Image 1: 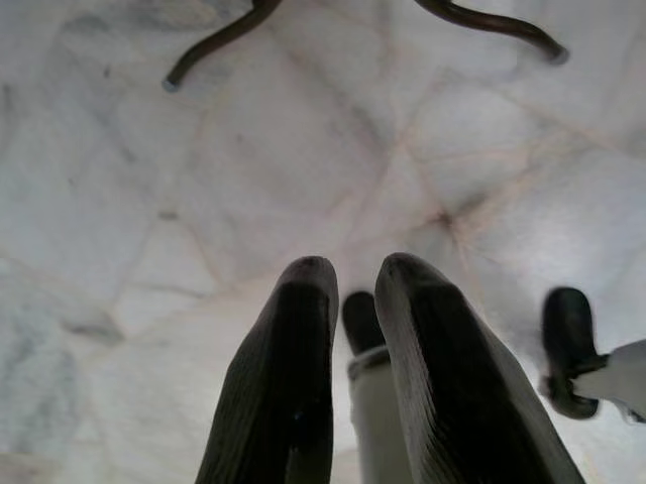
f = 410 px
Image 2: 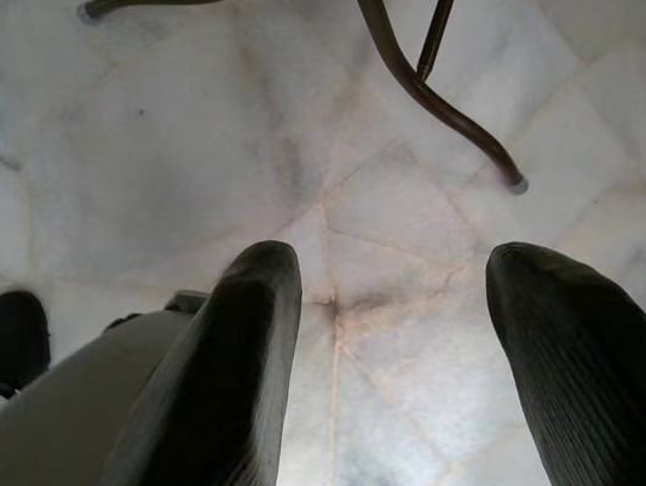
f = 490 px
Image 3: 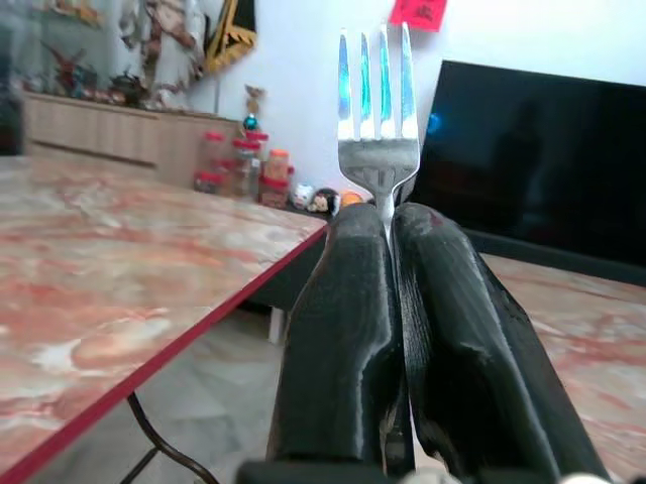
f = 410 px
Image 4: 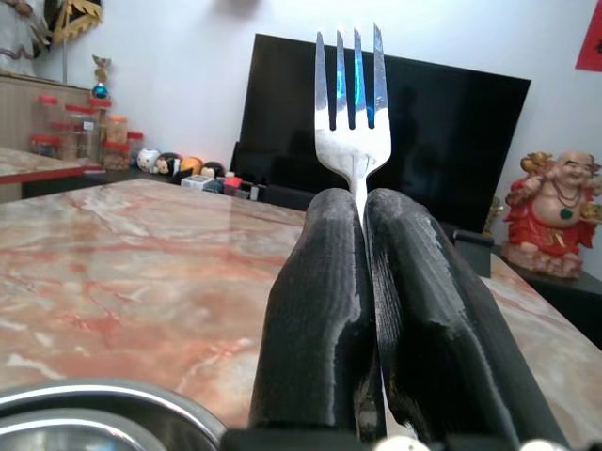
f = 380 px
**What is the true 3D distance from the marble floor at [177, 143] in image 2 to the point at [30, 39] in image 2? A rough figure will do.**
Around 24 centimeters.

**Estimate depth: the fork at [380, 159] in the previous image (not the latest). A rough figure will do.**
11 centimeters, roughly.

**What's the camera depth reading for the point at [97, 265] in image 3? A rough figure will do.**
Around 47 centimeters.

